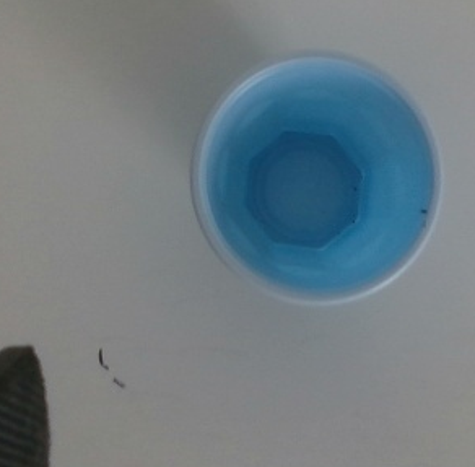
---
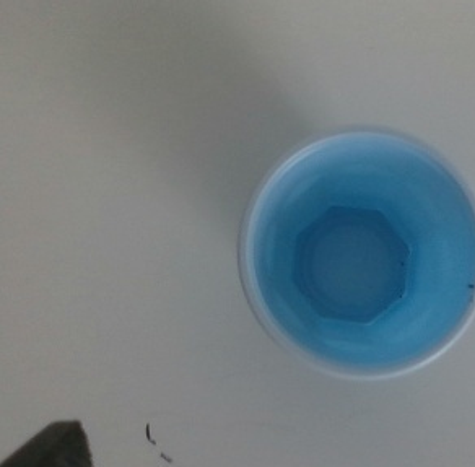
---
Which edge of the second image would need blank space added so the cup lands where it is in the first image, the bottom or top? bottom
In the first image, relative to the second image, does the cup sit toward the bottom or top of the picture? top
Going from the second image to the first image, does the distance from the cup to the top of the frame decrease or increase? decrease
